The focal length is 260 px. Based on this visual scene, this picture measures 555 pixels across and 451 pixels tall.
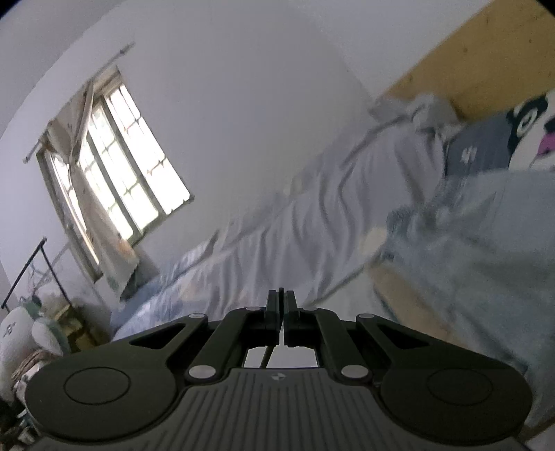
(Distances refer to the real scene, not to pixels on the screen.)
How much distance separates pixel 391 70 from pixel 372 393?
1315 millimetres

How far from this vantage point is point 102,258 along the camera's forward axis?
1.301 meters

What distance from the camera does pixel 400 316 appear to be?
0.305 m

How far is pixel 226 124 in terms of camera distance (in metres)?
1.337

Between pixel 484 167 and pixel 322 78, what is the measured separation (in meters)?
1.160

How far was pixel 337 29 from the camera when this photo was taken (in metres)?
1.047

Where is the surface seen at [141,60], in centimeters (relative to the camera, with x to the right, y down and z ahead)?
(-90.7, -115.9, 126.0)

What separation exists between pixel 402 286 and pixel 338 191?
21.77 inches

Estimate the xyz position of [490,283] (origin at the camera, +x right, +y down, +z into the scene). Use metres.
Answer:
(0.206, 0.047, 0.185)

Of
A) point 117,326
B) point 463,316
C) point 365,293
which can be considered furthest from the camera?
point 117,326

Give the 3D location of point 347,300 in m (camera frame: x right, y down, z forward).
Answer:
(0.151, 0.142, 0.538)

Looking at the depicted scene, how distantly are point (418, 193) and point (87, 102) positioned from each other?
6.448ft

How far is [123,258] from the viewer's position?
1325mm

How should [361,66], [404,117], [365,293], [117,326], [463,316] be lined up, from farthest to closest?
1. [117,326]
2. [361,66]
3. [404,117]
4. [365,293]
5. [463,316]

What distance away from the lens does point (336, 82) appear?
4.281ft

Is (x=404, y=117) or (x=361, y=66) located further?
(x=361, y=66)

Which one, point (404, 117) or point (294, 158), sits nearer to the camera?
point (404, 117)

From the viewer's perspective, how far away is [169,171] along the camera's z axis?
4.996 feet

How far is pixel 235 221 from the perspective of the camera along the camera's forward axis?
1.254m

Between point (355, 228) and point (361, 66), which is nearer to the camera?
point (355, 228)

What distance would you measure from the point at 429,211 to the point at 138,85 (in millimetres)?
1737

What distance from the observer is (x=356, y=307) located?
486 mm

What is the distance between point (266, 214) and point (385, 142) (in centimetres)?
58.4
